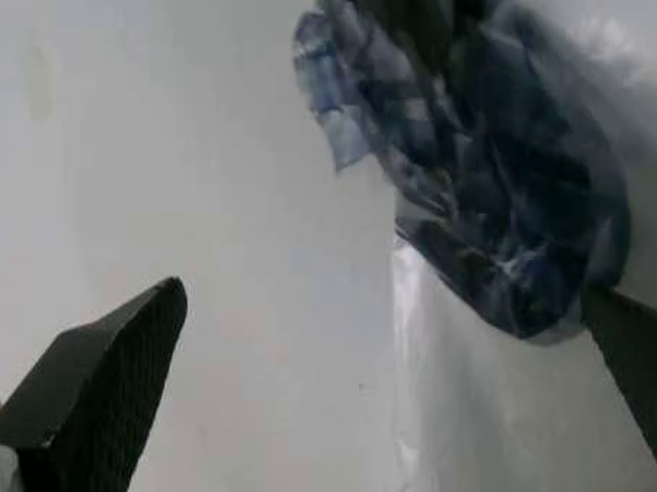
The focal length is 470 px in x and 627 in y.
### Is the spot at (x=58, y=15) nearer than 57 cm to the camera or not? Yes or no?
yes

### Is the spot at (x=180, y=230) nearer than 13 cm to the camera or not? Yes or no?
no

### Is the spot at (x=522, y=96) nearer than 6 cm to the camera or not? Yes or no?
no

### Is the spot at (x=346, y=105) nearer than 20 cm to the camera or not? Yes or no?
yes

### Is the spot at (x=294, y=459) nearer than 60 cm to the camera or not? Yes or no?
yes

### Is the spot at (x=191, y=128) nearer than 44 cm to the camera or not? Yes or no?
yes

